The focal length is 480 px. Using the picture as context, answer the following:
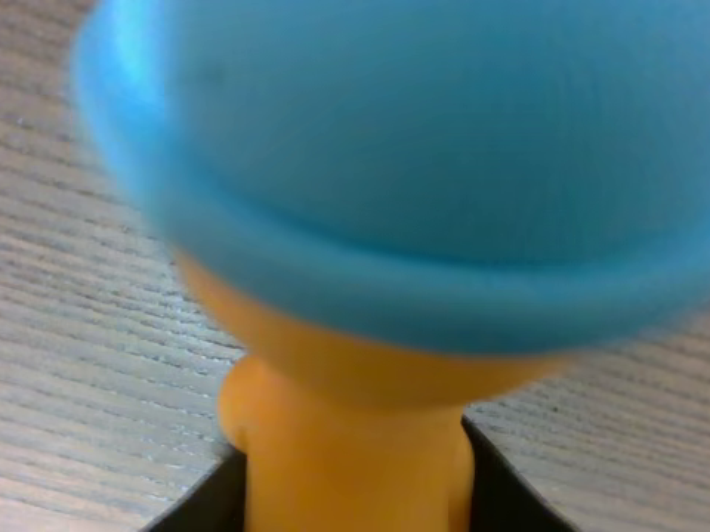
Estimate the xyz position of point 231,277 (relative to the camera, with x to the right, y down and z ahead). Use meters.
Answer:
(-0.021, 0.002, 0.080)

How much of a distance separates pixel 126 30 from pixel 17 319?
0.203 ft

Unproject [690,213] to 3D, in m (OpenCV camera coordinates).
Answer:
(0.053, -0.008, 0.075)

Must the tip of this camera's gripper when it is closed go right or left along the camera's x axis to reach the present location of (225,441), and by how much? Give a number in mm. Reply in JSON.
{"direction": "left", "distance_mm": 29}

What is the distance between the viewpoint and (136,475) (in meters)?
0.115

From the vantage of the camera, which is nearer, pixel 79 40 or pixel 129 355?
pixel 79 40

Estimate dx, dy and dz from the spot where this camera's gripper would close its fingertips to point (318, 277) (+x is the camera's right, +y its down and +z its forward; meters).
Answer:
(-0.005, -0.032, -0.018)

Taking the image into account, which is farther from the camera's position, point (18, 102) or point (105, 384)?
point (105, 384)

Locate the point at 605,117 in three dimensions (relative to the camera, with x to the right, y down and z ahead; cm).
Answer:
(3.5, -2.1, 6.6)

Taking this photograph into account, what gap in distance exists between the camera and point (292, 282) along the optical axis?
0.078 m

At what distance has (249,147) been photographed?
0.223 feet

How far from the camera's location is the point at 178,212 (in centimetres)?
7.6

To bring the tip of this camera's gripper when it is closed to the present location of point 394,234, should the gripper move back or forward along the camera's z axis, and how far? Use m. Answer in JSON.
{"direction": "back", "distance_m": 0.022}

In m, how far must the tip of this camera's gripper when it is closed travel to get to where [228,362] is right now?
0.029

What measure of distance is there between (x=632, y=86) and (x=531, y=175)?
0.056 feet

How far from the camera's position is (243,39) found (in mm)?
61

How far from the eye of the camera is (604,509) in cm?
11.9

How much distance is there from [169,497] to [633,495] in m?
0.115

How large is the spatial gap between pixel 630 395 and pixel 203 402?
91 millimetres

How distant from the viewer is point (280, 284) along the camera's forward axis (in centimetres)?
7.8

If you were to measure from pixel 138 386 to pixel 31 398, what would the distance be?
0.081 feet

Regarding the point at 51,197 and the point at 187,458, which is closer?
the point at 51,197

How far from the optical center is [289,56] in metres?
0.061

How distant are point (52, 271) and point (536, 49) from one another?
0.087 metres

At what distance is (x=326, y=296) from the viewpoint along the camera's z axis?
0.078m
